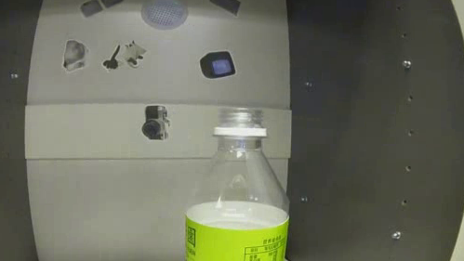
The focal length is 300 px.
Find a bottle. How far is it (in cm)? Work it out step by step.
Position in the image: (237, 211)
Edge pixels: (186, 240), (285, 242)
Apparent size = √((285 − 186)² + (242 − 240)²) = 99 px
Real size ≈ 5.9 cm
Distance from the camera = focal length × real size / apparent size = 300 × 5.9 / 99 = 17.9 cm
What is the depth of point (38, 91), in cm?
32.6
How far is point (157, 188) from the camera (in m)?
0.368
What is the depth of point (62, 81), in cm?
33.3
